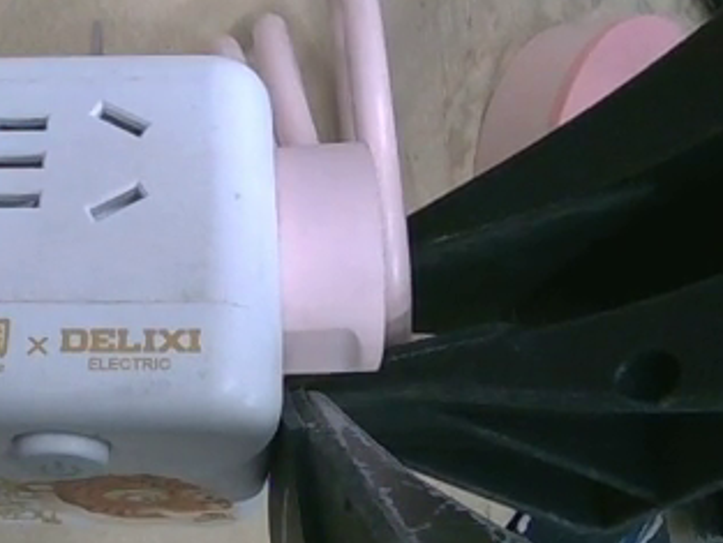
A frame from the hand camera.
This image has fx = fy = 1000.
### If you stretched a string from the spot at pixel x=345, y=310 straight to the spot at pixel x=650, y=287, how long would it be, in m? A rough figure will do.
0.06 metres

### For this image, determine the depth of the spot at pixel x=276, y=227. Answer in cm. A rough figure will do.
14 centimetres

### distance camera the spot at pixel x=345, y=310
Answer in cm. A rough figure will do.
15 centimetres

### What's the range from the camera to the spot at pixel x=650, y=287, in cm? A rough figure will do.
18 centimetres

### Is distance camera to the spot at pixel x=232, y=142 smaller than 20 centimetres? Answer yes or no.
yes

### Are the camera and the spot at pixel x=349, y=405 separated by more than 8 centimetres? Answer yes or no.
yes

